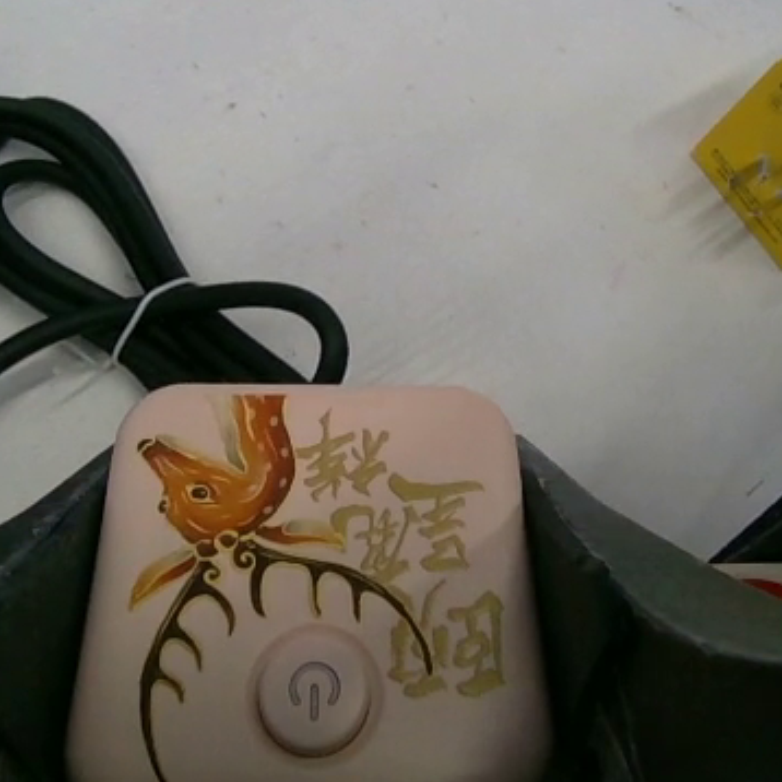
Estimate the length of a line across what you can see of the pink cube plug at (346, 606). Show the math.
Physical span ≈ 4.2 cm
Opposite edges: (90, 606), (534, 606)
Apparent span = 534 - 90 = 444 px
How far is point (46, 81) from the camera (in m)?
0.280
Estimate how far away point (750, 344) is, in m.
0.300
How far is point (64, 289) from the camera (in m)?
0.244
